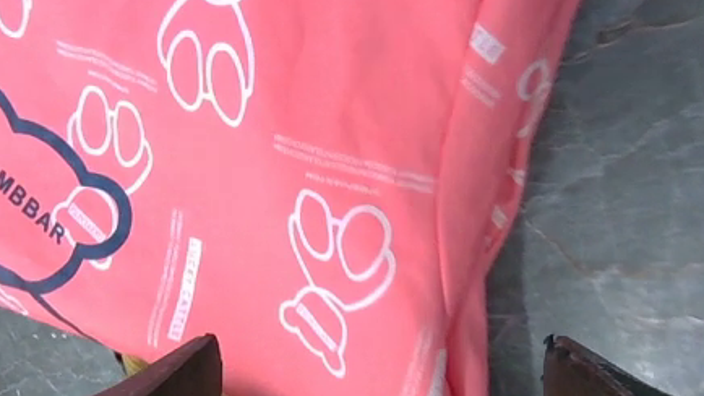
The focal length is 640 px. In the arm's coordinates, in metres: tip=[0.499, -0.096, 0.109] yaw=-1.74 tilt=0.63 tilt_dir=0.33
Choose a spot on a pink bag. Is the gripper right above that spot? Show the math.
Pink bag: at (172, 112)
Going straight down, the gripper lands at: (439, 270)
Error right in the picture ≈ -0.086 m
Error up in the picture ≈ 0.046 m
Picture right, in the arm's axes = (cos(yaw), sin(yaw)) = (cos(-1.74), sin(-1.74)) = (-0.168, -0.986)
Picture up, in the arm's axes = (-sin(yaw), cos(yaw)) = (0.986, -0.168)
Move = error right × picture right + error up × picture up = -0.086 × (-0.168, -0.986) + 0.046 × (0.986, -0.168) = (0.060, 0.077) m
New position = tip + move = (0.499, -0.096) + (0.060, 0.077) = (0.559, -0.019) m
Length of the move = √(0.060² + 0.077²) = 0.098 m
Lined up (within 0.02 m)? 0.098 ≥ 0.02, so no
